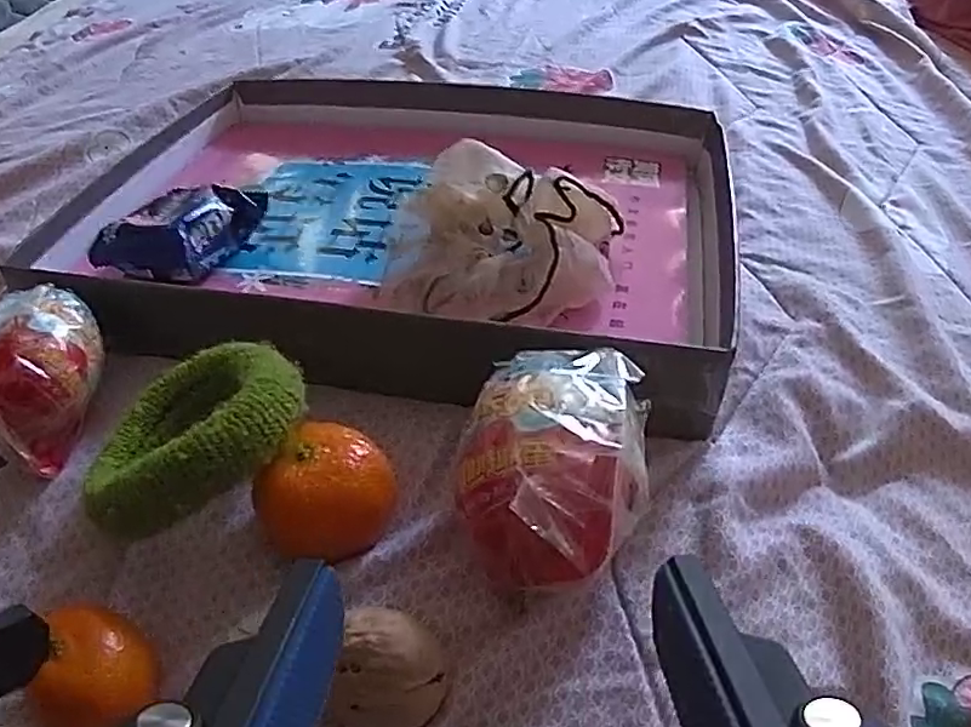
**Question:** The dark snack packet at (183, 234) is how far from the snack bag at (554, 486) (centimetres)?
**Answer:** 20.1

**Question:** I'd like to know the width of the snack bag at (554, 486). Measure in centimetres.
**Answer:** 4.8

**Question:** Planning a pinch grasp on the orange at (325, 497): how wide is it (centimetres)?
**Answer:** 3.6

